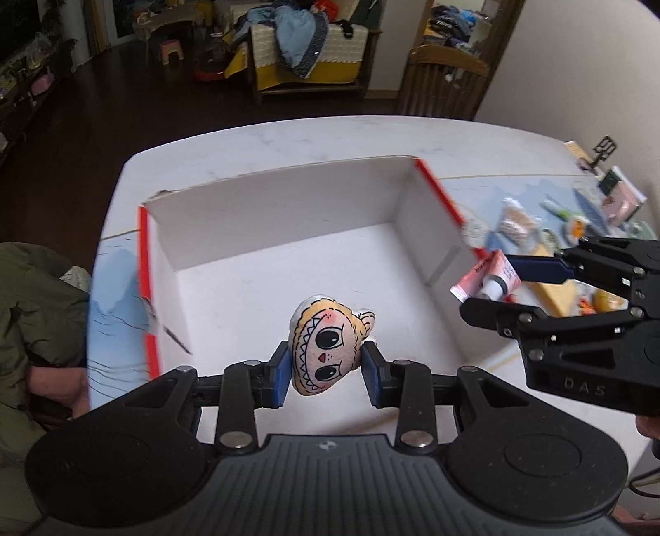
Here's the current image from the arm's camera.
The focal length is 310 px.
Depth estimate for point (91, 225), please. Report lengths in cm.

114.0

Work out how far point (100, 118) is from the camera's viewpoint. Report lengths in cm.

159.0

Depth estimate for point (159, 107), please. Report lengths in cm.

167.3

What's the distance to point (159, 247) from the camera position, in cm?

27.0

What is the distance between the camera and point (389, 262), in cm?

35.9

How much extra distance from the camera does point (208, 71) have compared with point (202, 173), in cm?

138.8

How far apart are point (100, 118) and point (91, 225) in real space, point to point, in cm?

115.3

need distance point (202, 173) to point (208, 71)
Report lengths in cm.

205.5

